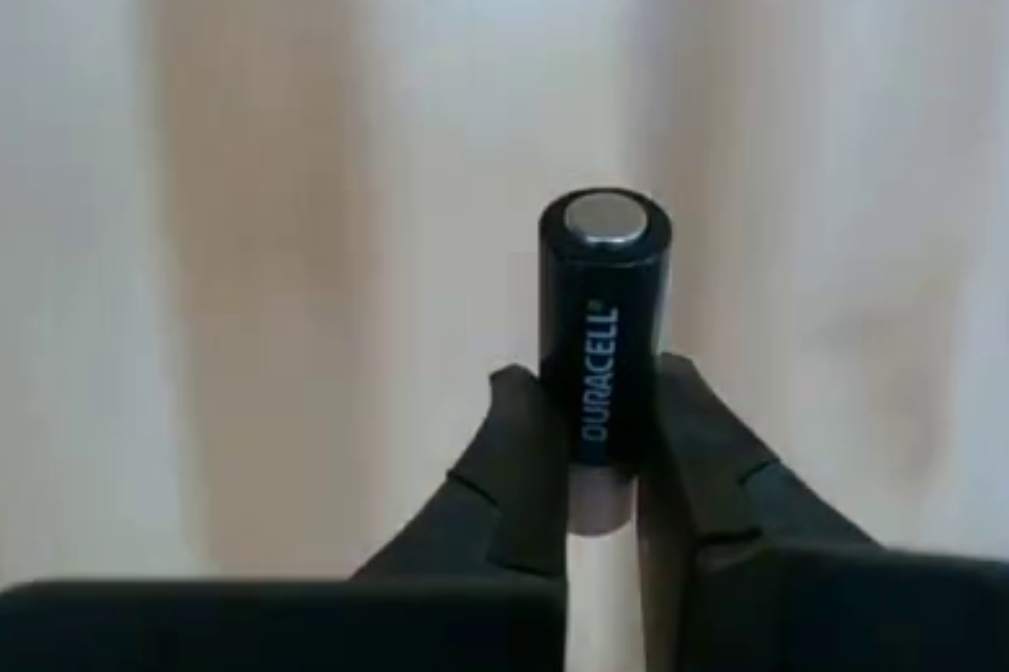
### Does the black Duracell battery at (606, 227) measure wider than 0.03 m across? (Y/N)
N

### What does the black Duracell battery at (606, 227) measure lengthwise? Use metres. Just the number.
0.029

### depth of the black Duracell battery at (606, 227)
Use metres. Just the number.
0.084

